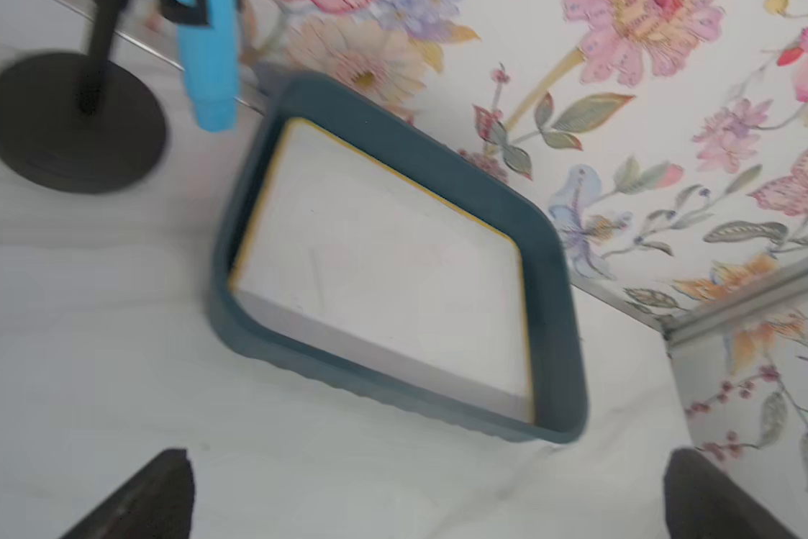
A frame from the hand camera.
### How far laterally do the gripper fingers have to travel to be aligned with the black stand located at [75, 123]? In centimeters, please. Reply in plain English.
For the black stand located at [75, 123]: 25.9cm left.

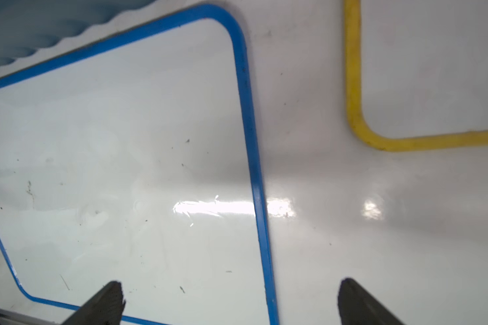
### How far laterally do the gripper fingers have to travel to be aligned with the whiteboard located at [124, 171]? In centimeters, please. Reply in plain English.
For the whiteboard: 7.9cm left.

